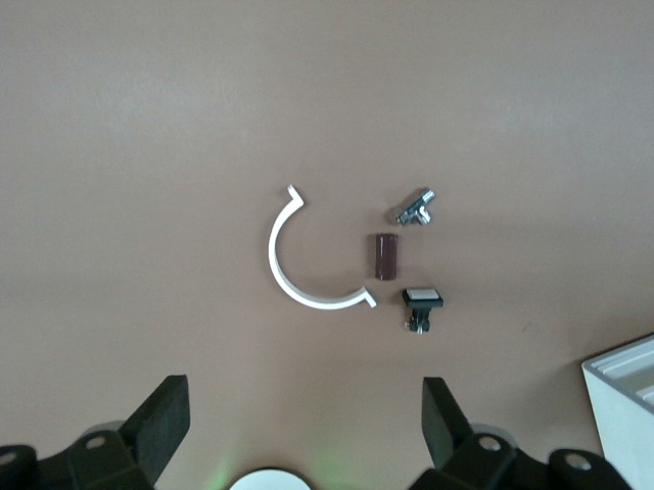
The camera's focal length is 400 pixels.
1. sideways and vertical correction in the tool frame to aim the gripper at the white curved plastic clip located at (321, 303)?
Left by 0.2 cm / down by 4.6 cm.
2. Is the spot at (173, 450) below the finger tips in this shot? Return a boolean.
True.
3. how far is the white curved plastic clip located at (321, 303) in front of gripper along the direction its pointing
37.7 cm.
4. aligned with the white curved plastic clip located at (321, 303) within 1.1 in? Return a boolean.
False
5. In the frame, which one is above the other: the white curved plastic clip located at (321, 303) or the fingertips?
The white curved plastic clip located at (321, 303).
